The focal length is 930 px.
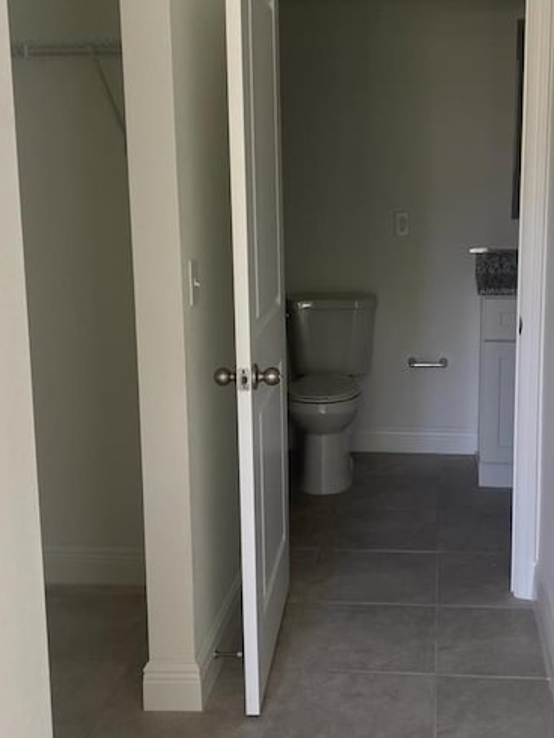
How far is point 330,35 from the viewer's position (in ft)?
13.6

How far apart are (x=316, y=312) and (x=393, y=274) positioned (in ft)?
1.43

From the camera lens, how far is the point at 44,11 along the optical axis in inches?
111

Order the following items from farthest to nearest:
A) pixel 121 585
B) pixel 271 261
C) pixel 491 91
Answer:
pixel 491 91
pixel 121 585
pixel 271 261

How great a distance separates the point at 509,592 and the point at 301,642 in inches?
28.5

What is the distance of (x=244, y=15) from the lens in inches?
85.2

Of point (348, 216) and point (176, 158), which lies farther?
point (348, 216)

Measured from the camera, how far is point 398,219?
4.24 m

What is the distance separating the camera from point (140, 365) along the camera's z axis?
233 centimetres

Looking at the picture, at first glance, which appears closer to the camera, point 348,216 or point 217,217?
point 217,217

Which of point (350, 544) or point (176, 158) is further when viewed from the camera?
point (350, 544)

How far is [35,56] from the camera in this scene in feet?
9.32

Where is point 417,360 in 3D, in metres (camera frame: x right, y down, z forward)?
(0.66, -0.04, 4.34)

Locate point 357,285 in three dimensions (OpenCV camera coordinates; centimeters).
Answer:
(38, -39, 434)

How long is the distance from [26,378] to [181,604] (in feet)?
3.63

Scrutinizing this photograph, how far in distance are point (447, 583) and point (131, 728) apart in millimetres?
1175

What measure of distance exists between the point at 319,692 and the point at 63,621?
89cm

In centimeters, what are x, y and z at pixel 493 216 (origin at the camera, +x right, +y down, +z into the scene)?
(99, -70, 417)

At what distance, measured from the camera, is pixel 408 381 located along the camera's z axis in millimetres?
4377

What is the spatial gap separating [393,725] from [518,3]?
9.98 feet

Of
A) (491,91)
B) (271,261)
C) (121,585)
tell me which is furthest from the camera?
(491,91)

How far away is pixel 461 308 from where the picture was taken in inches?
168

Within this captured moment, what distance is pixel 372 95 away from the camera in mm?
4167
